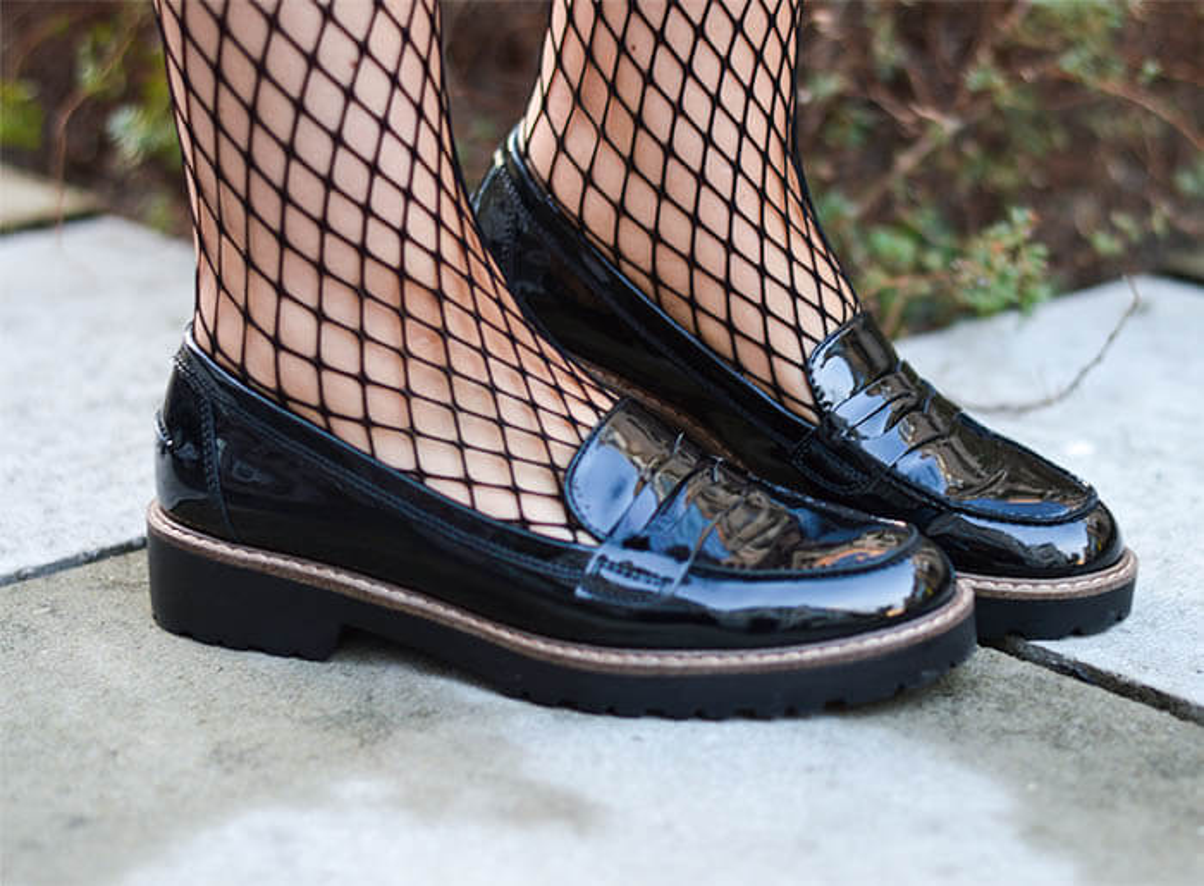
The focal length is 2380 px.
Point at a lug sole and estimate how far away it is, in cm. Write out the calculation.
Pixel: (518, 656)
Endpoints: (153, 594), (965, 656)
Size in pixels = √((965 − 153)² + (656 − 594)²) = 814 px
Actual size ≈ 25.6 cm
Distance = focal length × actual size / size in pixels = 2380 × 25.6 / 814 = 74.9 cm
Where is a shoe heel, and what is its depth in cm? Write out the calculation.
Pixel: (238, 604)
Endpoints: (150, 575), (337, 637)
Size in pixels = √((337 − 150)² + (637 − 575)²) = 197 px
Actual size ≈ 6.4 cm
Distance = focal length × actual size / size in pixels = 2380 × 6.4 / 197 = 77.3 cm
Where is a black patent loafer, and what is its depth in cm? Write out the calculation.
Pixel: (534, 597)
Endpoints: (148, 515), (967, 632)
Size in pixels = √((967 − 148)² + (632 − 515)²) = 827 px
Actual size ≈ 25.8 cm
Distance = focal length × actual size / size in pixels = 2380 × 25.8 / 827 = 74.2 cm
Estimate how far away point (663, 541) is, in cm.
73.3
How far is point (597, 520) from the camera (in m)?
0.737
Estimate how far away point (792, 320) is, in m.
0.807
